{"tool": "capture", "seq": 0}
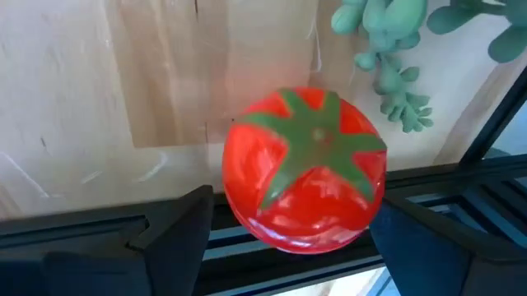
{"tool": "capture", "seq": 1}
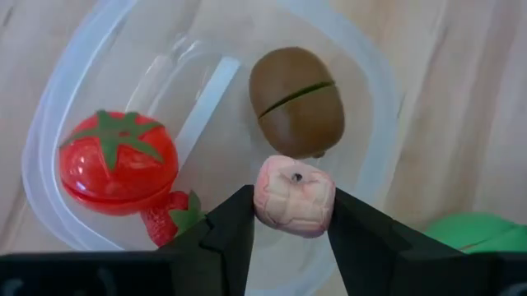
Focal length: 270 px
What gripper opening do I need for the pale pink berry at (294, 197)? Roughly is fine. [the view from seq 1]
3 centimetres

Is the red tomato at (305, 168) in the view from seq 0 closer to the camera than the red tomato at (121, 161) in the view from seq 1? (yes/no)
yes

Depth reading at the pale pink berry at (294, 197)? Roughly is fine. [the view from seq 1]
9 centimetres

